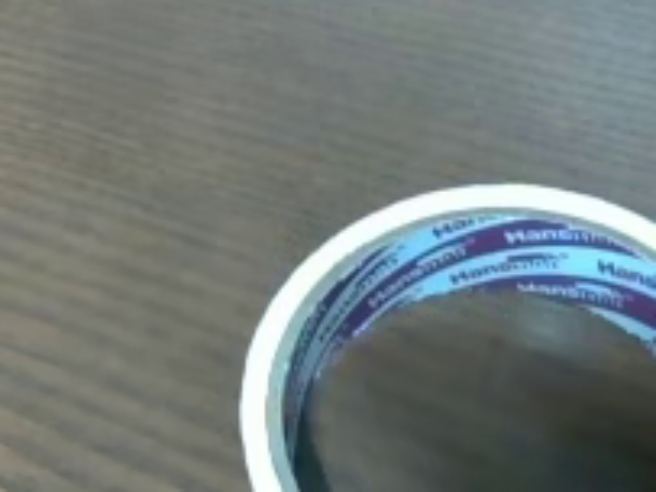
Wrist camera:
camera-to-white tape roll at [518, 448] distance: 7.7 in
